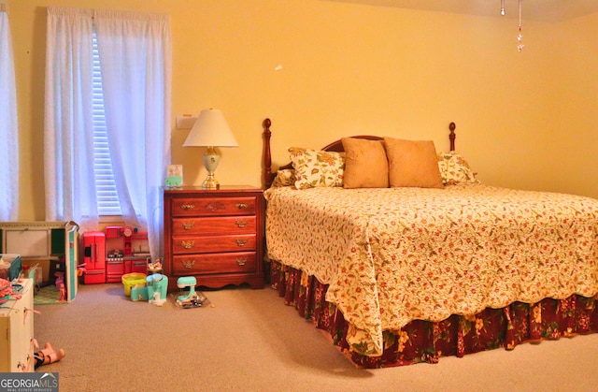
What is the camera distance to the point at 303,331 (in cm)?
308

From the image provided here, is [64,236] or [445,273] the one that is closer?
[445,273]

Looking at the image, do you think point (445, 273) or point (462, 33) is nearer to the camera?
point (445, 273)

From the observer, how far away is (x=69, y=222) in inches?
151

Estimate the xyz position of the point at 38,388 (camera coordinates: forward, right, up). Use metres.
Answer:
(2.11, -0.99, -0.74)

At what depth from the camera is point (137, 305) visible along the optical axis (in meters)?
3.59

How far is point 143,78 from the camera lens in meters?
4.12

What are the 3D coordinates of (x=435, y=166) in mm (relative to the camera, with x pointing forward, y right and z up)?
(4289, 1064, 225)

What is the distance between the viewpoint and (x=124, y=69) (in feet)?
13.4

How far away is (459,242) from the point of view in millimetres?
2701

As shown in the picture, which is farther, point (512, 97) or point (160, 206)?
point (512, 97)

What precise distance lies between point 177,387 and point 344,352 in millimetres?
836

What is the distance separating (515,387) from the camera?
2371mm

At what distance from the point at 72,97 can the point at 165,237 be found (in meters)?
1.23

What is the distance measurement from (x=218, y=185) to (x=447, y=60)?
2.41 metres

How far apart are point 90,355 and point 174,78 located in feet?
7.54

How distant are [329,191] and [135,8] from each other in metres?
2.00

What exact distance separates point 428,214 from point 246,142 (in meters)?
2.11

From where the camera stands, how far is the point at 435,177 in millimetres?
4238

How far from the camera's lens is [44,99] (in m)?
4.00

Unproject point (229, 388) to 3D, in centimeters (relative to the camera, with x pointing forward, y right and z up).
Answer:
(233, -29, -81)

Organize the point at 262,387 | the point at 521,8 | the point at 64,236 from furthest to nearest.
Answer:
1. the point at 521,8
2. the point at 64,236
3. the point at 262,387

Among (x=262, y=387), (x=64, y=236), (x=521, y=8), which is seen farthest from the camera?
(x=521, y=8)
